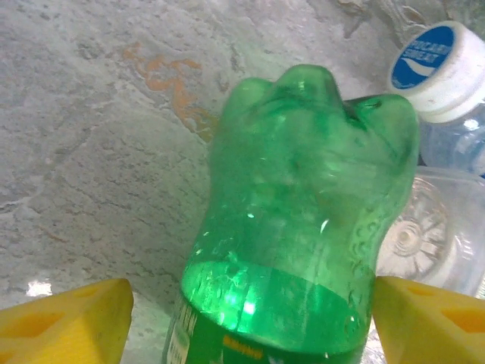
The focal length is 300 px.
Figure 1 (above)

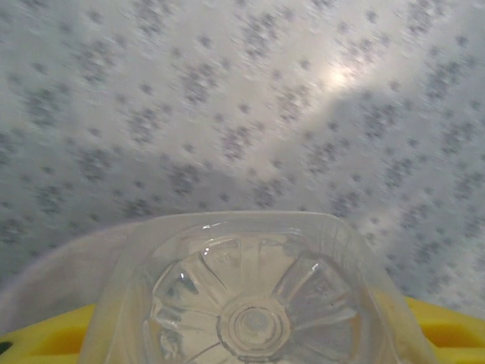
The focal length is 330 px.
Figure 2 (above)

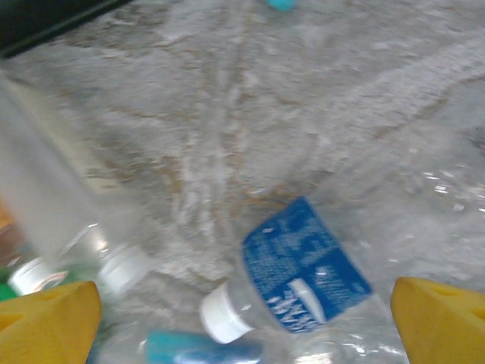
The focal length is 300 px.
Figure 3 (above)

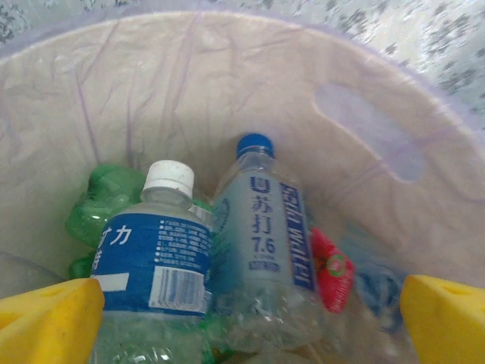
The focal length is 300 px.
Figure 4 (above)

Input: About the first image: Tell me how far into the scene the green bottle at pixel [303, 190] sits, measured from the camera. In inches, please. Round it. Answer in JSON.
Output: {"answer_in": 3}
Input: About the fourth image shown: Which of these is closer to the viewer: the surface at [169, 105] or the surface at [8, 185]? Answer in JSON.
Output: {"answer": "surface at [8, 185]"}
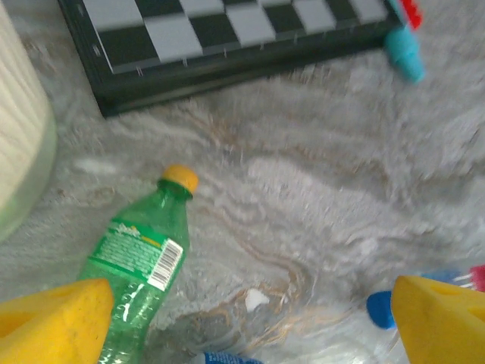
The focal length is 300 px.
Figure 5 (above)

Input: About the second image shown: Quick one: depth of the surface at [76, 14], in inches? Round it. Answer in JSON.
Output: {"answer_in": 14}
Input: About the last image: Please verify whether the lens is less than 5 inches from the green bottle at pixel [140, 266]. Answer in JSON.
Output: {"answer": false}
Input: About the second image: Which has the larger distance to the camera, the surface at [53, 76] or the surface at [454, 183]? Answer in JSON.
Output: {"answer": "surface at [454, 183]"}
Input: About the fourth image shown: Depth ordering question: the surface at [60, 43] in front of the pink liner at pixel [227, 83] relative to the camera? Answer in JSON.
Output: {"answer": true}
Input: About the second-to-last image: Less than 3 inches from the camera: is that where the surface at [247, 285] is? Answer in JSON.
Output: {"answer": false}
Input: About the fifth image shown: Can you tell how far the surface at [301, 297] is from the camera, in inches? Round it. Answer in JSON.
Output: {"answer_in": 11}
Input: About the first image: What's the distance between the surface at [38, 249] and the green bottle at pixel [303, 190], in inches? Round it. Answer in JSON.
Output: {"answer_in": 4}
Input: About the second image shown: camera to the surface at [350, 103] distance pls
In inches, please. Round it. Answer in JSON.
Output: {"answer_in": 16}
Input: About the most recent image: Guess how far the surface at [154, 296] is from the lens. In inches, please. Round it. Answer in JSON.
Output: {"answer_in": 8}
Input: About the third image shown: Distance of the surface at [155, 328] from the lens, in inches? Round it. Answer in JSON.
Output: {"answer_in": 9}
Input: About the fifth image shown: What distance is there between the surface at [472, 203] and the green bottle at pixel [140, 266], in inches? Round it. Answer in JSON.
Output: {"answer_in": 15}
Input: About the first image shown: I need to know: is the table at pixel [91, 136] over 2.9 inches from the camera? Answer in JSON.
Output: {"answer": true}
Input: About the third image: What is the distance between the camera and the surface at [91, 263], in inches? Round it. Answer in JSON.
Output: {"answer_in": 7}
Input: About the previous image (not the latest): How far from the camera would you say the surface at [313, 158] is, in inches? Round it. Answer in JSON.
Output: {"answer_in": 10}
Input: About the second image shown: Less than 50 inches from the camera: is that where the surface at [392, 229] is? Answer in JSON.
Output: {"answer": true}
